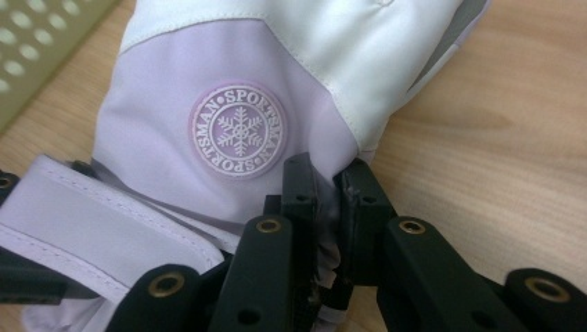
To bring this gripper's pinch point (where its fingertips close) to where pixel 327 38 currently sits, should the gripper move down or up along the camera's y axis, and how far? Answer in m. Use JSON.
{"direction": "up", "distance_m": 0.041}

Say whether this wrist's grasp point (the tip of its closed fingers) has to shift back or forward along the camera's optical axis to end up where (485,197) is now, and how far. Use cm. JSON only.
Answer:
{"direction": "forward", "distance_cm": 1.8}

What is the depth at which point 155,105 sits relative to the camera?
0.267 ft

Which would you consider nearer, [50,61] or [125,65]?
[125,65]

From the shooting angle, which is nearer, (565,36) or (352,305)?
(352,305)

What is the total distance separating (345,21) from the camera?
7.9 cm

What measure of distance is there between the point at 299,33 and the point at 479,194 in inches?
4.19

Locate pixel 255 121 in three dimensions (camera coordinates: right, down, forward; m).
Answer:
(-0.010, -0.012, 0.082)

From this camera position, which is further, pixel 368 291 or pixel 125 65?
pixel 368 291

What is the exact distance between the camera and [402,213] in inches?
5.37

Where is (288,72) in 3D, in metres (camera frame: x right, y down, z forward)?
(-0.001, -0.025, 0.082)

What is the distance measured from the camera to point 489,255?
12.2 cm

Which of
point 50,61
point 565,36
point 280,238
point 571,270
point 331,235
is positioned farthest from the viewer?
point 50,61

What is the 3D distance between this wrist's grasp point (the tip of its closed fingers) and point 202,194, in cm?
4.4

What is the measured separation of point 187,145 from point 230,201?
0.019 m

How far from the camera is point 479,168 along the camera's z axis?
0.135 meters

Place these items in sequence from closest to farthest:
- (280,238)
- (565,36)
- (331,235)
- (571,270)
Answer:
(280,238)
(331,235)
(571,270)
(565,36)

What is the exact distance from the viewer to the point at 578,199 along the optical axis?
122 mm

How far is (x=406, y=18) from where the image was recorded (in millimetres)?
77

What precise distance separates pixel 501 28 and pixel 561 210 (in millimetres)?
99

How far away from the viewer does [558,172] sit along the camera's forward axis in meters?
0.127

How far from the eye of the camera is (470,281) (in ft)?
0.172

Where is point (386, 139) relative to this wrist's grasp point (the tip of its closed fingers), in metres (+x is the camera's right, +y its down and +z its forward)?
(0.038, -0.020, 0.038)

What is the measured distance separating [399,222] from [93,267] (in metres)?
0.078

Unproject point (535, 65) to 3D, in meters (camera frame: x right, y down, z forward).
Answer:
(0.119, -0.049, 0.147)

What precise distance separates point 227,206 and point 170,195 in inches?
0.65

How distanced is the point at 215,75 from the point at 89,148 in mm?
164
